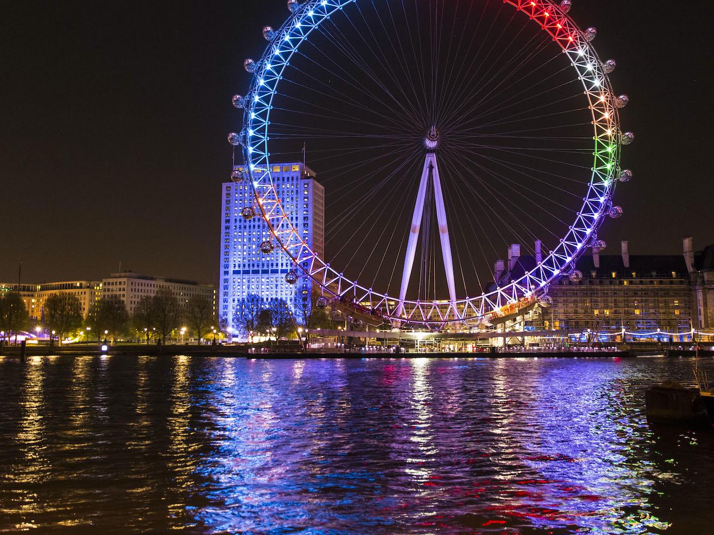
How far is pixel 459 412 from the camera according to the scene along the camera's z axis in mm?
36911

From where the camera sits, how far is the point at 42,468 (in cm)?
2217

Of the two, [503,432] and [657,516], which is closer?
[657,516]

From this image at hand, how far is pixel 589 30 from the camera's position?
2365 inches

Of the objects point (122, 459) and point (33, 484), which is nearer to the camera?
point (33, 484)

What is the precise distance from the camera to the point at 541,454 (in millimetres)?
23582

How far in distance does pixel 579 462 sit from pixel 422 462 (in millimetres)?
4716

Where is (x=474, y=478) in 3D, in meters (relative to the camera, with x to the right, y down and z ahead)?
(3.19, 5.65, 19.91)

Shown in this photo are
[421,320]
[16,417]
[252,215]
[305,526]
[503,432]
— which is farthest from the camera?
[421,320]

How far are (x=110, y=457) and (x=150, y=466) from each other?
2.23 m

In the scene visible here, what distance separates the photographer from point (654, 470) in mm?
20823

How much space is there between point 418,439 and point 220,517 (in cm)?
1263

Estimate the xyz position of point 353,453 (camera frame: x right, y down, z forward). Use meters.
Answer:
(-0.06, 5.98, 24.17)

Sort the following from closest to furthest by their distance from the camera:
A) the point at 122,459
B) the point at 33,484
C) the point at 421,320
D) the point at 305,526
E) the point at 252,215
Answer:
the point at 305,526, the point at 33,484, the point at 122,459, the point at 252,215, the point at 421,320

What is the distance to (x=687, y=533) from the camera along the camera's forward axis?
47.2ft

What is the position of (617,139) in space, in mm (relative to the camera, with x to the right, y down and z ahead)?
(22480, -11088, 61877)

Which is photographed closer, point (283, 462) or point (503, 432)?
point (283, 462)

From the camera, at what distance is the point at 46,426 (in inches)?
1281

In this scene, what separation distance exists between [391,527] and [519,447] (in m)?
11.2

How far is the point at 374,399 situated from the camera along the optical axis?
44955mm

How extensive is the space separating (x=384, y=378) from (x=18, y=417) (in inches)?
1418

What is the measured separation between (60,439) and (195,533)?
15.4 metres

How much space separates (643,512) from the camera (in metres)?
16.0
